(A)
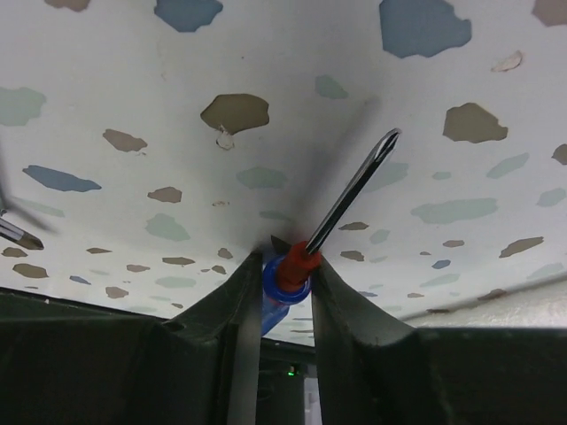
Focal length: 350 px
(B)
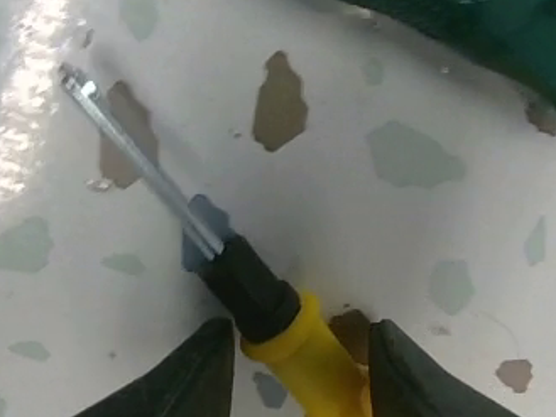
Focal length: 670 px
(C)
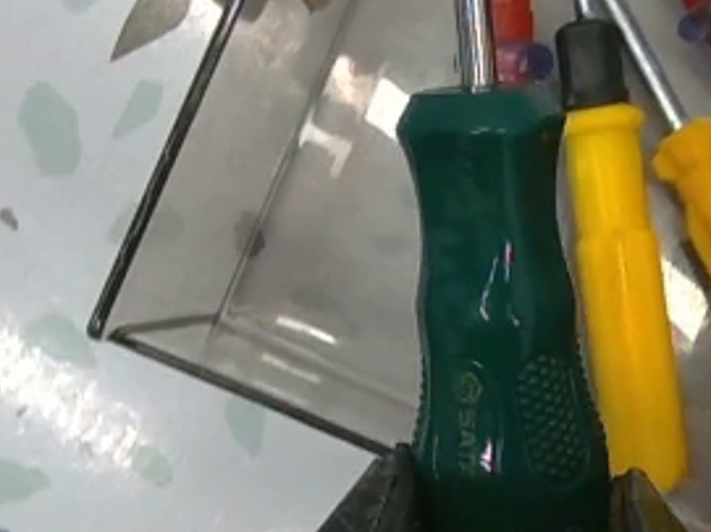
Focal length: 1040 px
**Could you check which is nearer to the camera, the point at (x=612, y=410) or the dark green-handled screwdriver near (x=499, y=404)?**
the dark green-handled screwdriver near (x=499, y=404)

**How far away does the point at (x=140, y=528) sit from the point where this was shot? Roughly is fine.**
0.24 metres

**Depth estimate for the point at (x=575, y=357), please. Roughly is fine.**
0.13 metres

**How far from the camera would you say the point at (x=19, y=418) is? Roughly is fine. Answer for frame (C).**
0.25 metres

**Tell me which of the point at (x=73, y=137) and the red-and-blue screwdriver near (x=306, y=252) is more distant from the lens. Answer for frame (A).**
the red-and-blue screwdriver near (x=306, y=252)

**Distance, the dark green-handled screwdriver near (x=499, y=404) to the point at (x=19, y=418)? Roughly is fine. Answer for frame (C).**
0.15 metres

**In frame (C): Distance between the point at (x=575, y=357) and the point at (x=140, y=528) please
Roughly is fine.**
0.14 metres

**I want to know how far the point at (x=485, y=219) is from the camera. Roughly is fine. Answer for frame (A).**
0.12 metres

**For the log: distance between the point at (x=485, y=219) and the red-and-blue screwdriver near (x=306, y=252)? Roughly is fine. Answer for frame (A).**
0.06 metres

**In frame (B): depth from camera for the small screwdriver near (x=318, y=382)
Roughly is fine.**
0.14 metres

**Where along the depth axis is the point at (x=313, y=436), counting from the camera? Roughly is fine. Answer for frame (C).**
0.24 metres

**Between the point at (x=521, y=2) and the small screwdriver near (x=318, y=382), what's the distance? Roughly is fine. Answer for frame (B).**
0.08 metres

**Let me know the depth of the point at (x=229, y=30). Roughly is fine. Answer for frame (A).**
0.06 metres

